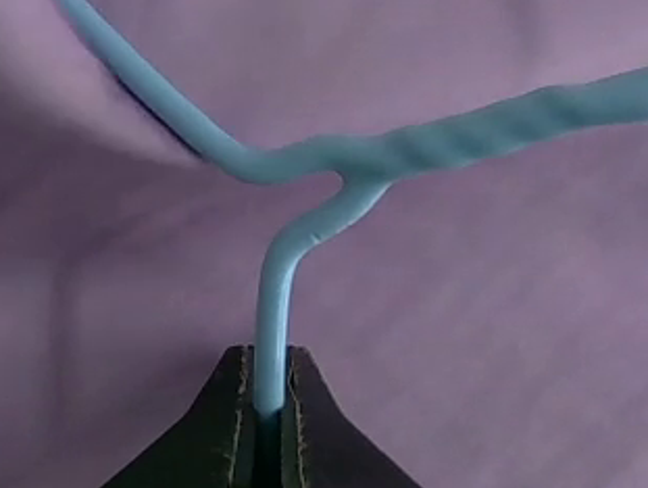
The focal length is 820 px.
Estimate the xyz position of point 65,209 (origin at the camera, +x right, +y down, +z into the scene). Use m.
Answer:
(-0.050, -0.007, 0.155)

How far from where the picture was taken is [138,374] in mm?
152

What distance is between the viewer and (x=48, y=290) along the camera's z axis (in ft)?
0.508

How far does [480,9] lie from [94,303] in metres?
0.112

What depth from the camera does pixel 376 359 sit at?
169 mm

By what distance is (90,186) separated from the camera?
15.4cm

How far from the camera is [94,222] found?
0.156m

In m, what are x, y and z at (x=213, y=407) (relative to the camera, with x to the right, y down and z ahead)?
(-0.015, 0.022, 0.108)

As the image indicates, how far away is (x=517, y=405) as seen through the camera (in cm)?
17.5

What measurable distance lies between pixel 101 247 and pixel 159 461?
76 millimetres

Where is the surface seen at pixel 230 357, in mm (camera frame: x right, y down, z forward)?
(-16, 19, 134)

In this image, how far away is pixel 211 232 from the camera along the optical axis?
0.521 feet

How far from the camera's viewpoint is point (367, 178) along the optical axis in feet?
0.403

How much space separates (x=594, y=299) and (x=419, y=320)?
1.65 inches

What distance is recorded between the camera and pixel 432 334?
6.79 inches

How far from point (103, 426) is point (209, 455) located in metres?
0.065

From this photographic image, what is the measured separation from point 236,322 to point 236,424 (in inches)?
2.14
